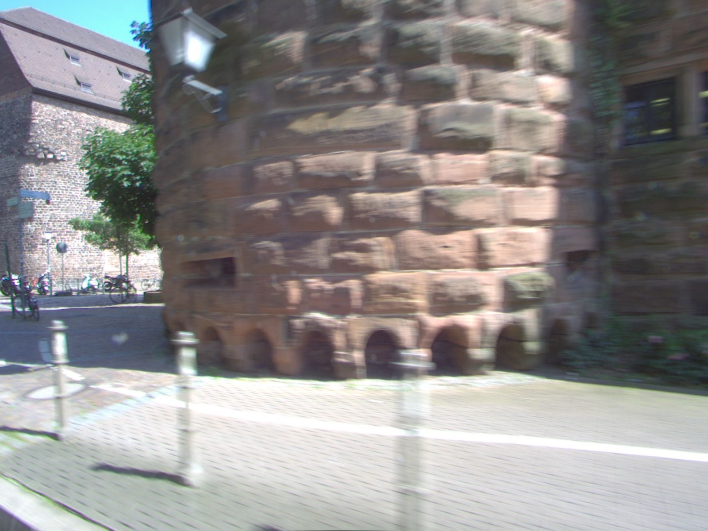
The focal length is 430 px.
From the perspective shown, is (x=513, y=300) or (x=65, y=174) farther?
(x=65, y=174)

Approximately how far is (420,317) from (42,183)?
37.3m

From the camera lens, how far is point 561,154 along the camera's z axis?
5.15 meters

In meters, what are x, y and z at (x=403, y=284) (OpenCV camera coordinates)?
(0.51, 0.19, 4.53)

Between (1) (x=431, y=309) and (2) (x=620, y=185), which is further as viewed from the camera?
(2) (x=620, y=185)

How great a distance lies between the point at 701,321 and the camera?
5.62 metres

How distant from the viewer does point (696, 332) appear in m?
5.61

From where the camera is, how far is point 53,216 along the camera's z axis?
32321 millimetres

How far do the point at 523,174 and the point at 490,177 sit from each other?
389 millimetres

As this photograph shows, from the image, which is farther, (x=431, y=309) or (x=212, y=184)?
(x=212, y=184)

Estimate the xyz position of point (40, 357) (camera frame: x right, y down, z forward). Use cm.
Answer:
(-466, 131, 625)

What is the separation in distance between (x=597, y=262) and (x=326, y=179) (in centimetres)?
387

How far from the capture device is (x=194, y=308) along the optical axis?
549cm

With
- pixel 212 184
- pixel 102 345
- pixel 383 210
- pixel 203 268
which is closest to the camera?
pixel 383 210

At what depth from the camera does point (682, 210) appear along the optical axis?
18.6 ft

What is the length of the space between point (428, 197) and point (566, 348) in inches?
99.6

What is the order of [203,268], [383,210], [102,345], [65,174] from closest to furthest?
[383,210] < [203,268] < [102,345] < [65,174]

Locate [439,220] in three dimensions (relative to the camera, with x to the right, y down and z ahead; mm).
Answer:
(885, -452, 4551)

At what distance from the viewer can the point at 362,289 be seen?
4.57 metres

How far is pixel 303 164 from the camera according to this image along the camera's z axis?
4649 mm

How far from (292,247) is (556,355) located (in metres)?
3.46

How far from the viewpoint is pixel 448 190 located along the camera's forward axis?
4.56 m

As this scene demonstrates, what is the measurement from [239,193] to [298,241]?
0.93 meters
